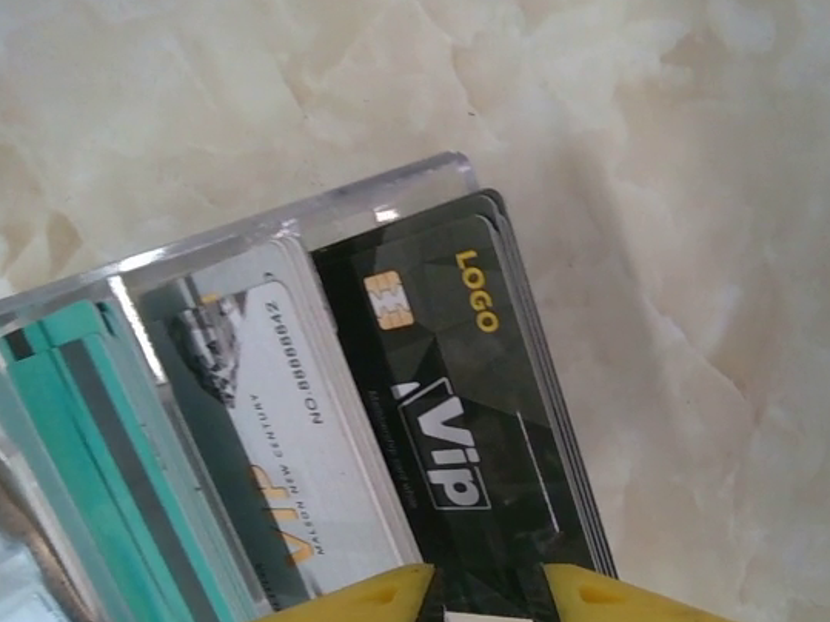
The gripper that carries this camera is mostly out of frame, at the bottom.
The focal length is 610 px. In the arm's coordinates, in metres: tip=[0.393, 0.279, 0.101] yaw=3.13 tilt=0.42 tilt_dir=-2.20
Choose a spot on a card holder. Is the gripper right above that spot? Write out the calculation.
Card holder: at (143, 331)
Where the gripper would land: (445, 514)
Offset right in the picture ≈ -0.057 m
Offset up in the picture ≈ 0.039 m
Picture right, in the arm's axes = (cos(yaw), sin(yaw)) = (cos(3.13), sin(3.13)) = (-1.000, 0.012)
Picture up, in the arm's axes = (-sin(yaw), cos(yaw)) = (-0.012, -1.000)
Move = offset right × picture right + offset up × picture up = -0.057 × (-1.000, 0.012) + 0.039 × (-0.012, -1.000) = (0.057, -0.040) m
Target = tip + move = (0.393, 0.279) + (0.057, -0.040) = (0.450, 0.239) m
Length of the move = √(0.057² + (-0.040)²) = 0.070 m
Lined up (within 0.02 m)? 0.070 ≥ 0.02, so no
